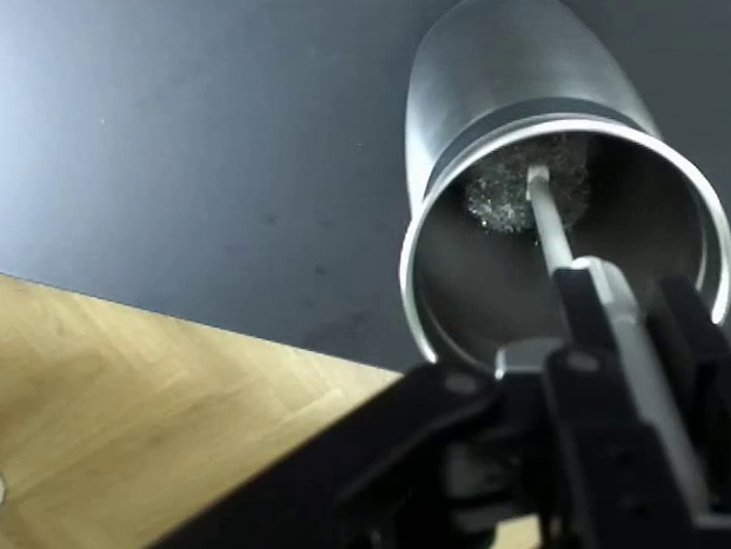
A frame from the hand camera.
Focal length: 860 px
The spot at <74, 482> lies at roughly 1.487 metres from the camera.
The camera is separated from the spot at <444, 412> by 0.114 metres.
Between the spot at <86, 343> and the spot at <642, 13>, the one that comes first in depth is the spot at <642, 13>.
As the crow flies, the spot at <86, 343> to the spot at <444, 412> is 1.337 metres.
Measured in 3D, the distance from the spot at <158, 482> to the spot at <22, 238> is 1.067 metres.
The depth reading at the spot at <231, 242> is 0.473 metres.
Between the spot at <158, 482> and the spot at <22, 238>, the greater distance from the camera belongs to the spot at <158, 482>.
